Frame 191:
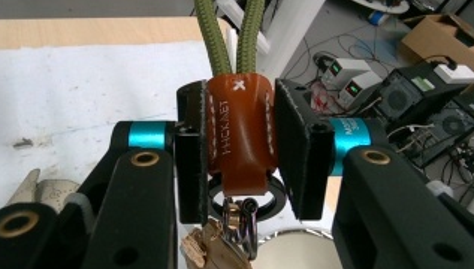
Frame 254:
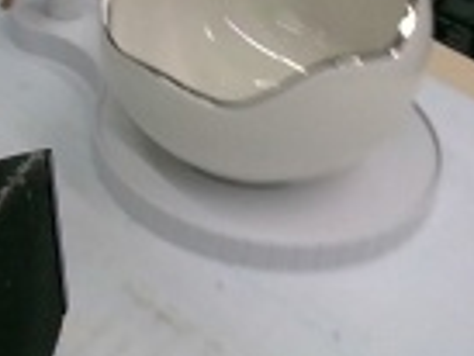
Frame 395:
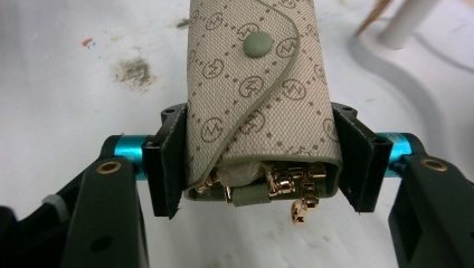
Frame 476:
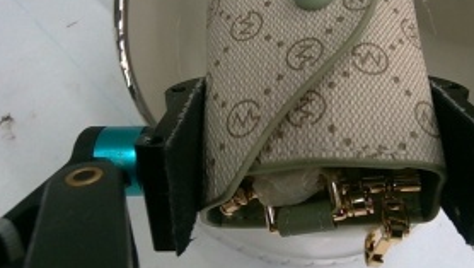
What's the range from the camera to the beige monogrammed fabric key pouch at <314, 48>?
It's about 0.09m away.
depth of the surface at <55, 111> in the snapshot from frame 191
0.33m from the camera.
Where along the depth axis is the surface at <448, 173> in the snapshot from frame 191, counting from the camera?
Its depth is about 1.63m.
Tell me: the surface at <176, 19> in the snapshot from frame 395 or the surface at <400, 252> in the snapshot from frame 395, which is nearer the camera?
Looks like the surface at <400, 252> in the snapshot from frame 395.
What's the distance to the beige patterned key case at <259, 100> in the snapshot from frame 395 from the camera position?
Somewhere near 0.08m.
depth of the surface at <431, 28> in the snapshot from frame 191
Its depth is about 2.08m.
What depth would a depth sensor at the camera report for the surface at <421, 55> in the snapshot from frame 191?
It's about 2.15m away.
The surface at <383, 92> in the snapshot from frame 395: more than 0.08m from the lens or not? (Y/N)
Y
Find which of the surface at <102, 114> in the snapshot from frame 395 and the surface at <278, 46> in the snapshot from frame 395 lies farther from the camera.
The surface at <102, 114> in the snapshot from frame 395 is farther.
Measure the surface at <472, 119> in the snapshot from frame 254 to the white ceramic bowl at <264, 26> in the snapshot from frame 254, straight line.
It comes to 0.14m.
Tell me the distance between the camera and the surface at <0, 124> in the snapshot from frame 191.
0.30m, roughly.
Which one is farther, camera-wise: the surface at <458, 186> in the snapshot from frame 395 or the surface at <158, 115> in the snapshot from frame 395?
The surface at <158, 115> in the snapshot from frame 395 sits farther back.
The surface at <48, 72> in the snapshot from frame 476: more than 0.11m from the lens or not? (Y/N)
Y
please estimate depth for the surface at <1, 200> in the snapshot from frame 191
0.26m, roughly.
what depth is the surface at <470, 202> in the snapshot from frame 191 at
1.47m.
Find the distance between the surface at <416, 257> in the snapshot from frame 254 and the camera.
About 0.32m.
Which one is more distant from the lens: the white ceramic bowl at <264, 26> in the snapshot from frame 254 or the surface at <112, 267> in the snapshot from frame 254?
It's the white ceramic bowl at <264, 26> in the snapshot from frame 254.
